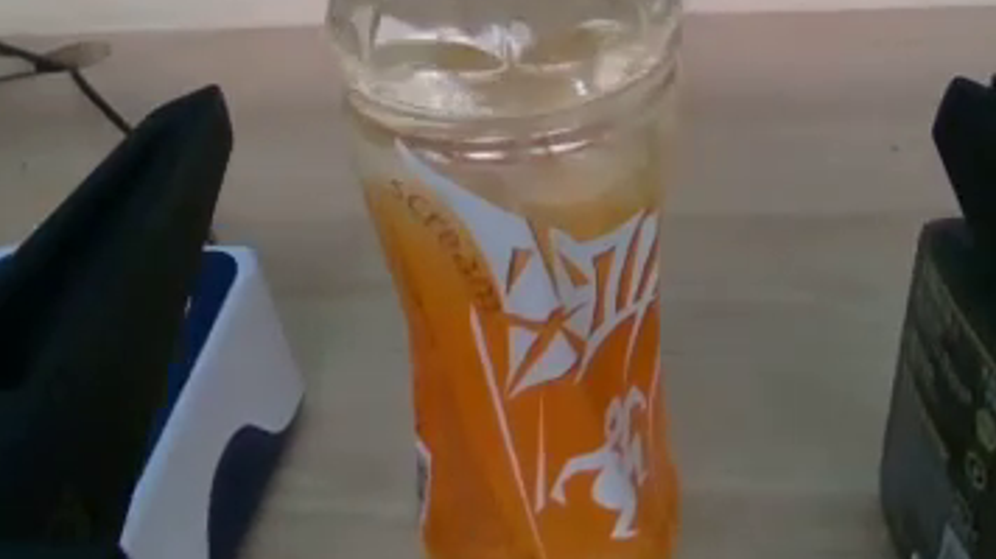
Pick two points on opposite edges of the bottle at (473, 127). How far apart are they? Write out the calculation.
Real size ≈ 5.9 cm
Opposite edges: (353, 127), (667, 127)
Size in pixels = 667 − 353 = 314 px
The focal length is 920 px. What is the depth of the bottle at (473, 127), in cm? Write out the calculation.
Depth = focal length × real size ÷ size in pixels = 920 × 5.9 ÷ 314 = 17.3 cm
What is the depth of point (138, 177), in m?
0.10
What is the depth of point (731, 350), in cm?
31.7
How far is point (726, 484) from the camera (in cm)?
27.1
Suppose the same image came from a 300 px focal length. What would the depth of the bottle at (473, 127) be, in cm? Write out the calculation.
Depth = focal length × real size ÷ size in pixels = 300 × 5.9 ÷ 314 = 5.6 cm
